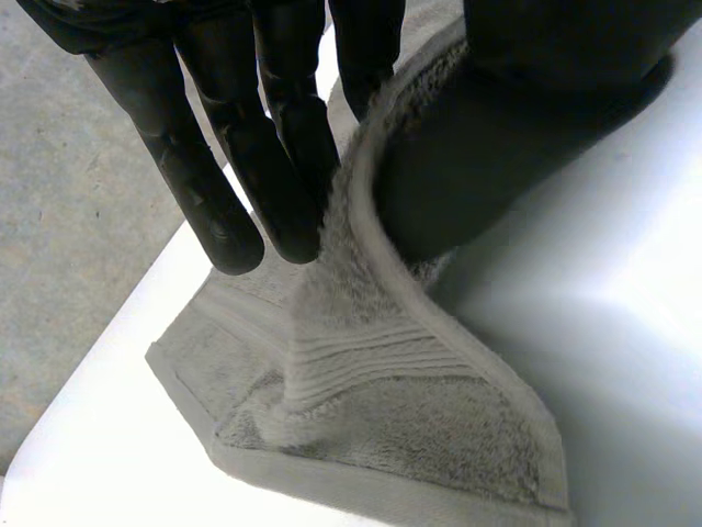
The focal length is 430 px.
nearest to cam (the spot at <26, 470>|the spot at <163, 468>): the spot at <163, 468>
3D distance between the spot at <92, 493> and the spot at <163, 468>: 10.7 centimetres
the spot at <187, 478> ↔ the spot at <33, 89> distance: 51.3 centimetres
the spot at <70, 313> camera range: 60.1 centimetres
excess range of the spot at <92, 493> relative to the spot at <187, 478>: 6.2 centimetres
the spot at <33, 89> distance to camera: 54.0 centimetres
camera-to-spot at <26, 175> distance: 54.9 centimetres
